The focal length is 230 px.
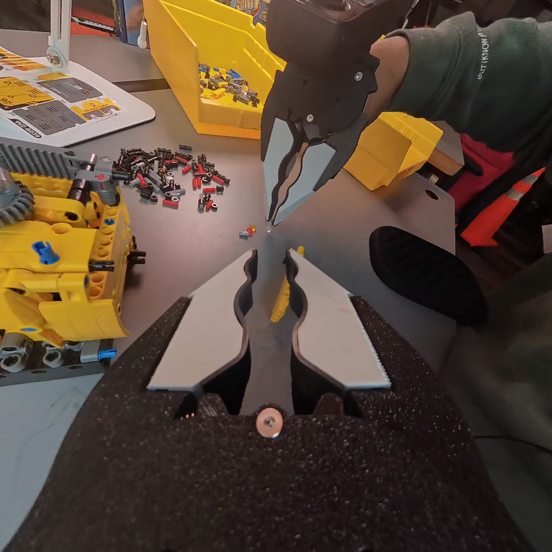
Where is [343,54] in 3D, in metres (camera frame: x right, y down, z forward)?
(0.035, -0.116, 0.122)

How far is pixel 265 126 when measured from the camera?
220mm

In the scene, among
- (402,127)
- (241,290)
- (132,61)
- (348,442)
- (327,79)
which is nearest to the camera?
(348,442)

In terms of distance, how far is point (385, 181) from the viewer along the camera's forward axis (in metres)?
0.419

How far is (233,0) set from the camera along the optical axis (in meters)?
0.467

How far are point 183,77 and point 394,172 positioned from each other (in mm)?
360

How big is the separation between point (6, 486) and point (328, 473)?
6.87 inches

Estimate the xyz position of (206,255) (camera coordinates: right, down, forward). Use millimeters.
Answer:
(-71, -21, 235)

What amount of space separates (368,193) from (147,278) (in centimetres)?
40.8

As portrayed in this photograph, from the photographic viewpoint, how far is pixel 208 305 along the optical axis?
0.300 ft

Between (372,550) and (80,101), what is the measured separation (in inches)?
17.37

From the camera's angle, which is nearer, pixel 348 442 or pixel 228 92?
pixel 348 442

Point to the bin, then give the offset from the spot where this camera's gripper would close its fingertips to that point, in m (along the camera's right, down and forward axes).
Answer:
(179, 60), offset (-0.135, -0.287, 0.170)

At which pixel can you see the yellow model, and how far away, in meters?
(59, 269), 0.091 meters

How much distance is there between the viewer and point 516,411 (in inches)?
6.78

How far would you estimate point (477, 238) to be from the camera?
2044mm

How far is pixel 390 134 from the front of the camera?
374 millimetres

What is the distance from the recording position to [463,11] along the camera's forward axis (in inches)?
125.26
